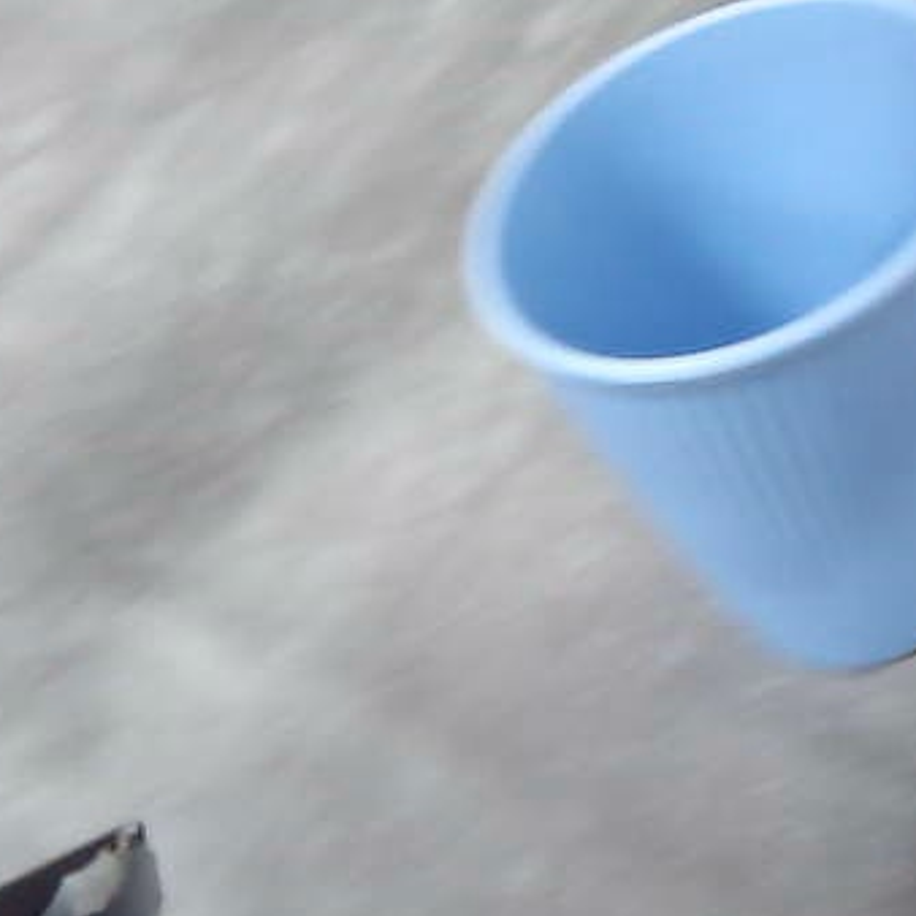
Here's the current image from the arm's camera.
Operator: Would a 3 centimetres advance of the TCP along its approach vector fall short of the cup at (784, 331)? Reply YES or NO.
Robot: YES
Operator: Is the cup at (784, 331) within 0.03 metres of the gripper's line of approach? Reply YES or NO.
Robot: NO
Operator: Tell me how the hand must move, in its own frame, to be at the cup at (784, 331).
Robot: right: 2.7 centimetres, up: 5.0 centimetres and forward: 5.2 centimetres
